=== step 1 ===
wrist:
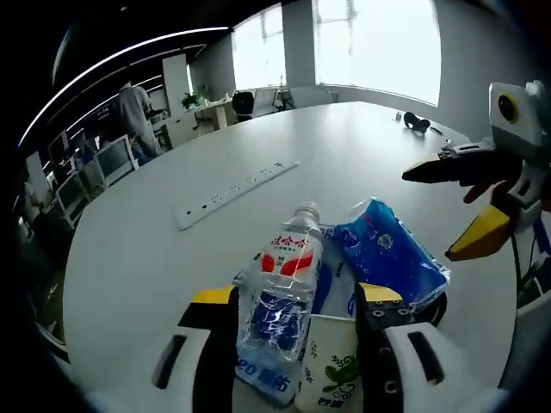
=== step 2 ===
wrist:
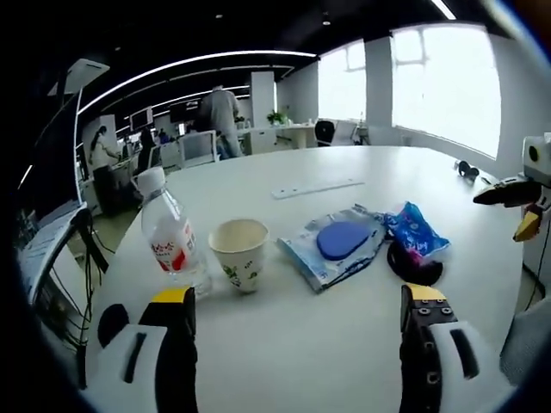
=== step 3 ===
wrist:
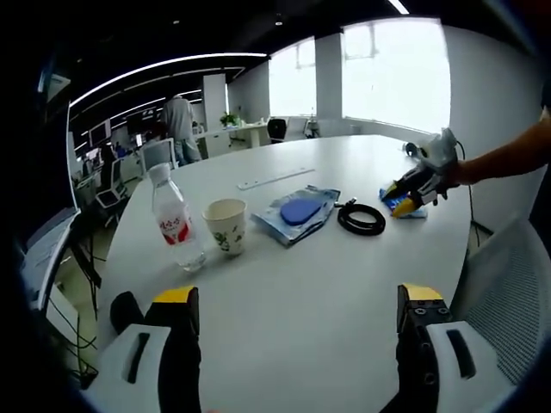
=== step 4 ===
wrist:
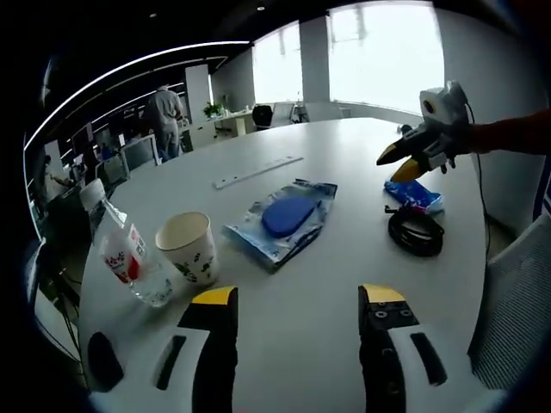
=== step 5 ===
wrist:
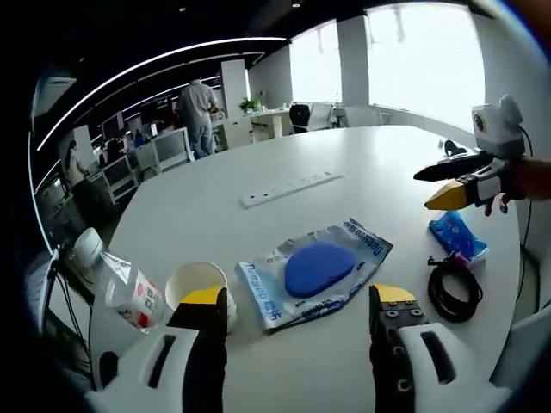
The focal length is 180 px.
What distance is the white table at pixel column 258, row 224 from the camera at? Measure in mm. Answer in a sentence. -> The white table at pixel column 258, row 224 appears at a camera distance of 360 mm.
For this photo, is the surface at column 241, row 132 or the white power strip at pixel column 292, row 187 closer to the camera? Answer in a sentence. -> Between the white power strip at pixel column 292, row 187 and the surface at column 241, row 132, the nearer to the camera turns out to be the white power strip at pixel column 292, row 187.
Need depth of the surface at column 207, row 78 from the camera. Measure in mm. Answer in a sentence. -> Measured from the camera, the surface at column 207, row 78 is 4142 mm away.
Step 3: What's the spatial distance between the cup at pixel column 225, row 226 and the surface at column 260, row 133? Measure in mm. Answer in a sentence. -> The actual distance between the cup at pixel column 225, row 226 and the surface at column 260, row 133 is close to 3981 mm.
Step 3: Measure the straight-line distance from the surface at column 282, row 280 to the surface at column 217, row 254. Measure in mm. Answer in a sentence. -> The straight-line distance between the surface at column 282, row 280 and the surface at column 217, row 254 is 132 mm.
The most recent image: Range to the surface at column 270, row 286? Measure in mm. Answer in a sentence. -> The z-distance from the camera to the surface at column 270, row 286 is 232 mm.
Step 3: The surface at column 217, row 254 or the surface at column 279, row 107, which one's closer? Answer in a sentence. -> Weighing the surface at column 279, row 107 against the surface at column 217, row 254 for camera distance, the nearer is the surface at column 217, row 254.
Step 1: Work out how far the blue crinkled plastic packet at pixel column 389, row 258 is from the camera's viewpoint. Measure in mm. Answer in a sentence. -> The range from the camera to the blue crinkled plastic packet at pixel column 389, row 258 is 171 mm.
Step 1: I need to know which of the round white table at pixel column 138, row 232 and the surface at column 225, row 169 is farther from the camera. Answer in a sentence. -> Of the round white table at pixel column 138, row 232 and the surface at column 225, row 169, the camera is farther from the surface at column 225, row 169.
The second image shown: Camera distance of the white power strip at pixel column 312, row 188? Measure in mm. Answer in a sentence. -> The white power strip at pixel column 312, row 188 has a depth from the camera of 522 mm.
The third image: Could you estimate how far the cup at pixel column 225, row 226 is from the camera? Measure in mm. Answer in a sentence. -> Relative to the camera, the cup at pixel column 225, row 226 sits at a depth of 260 mm.
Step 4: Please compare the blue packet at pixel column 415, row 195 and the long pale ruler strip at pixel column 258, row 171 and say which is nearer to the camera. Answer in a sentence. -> Out of the blue packet at pixel column 415, row 195 and the long pale ruler strip at pixel column 258, row 171, closest to the camera is the blue packet.
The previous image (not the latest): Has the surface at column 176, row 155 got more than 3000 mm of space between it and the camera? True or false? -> false
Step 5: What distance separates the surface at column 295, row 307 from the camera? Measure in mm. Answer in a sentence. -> The range from the camera to the surface at column 295, row 307 is 204 mm.
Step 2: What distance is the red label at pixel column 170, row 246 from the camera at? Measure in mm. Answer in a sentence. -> The depth of the red label at pixel column 170, row 246 is 157 mm.
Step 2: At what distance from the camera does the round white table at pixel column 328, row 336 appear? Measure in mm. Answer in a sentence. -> The round white table at pixel column 328, row 336 is at a depth of 166 mm.
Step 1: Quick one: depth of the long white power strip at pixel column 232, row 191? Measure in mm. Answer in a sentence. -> The long white power strip at pixel column 232, row 191 lies at roughly 350 mm from the camera.
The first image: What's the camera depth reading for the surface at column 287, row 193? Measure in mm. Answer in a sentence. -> The z-distance from the camera to the surface at column 287, row 193 is 332 mm.
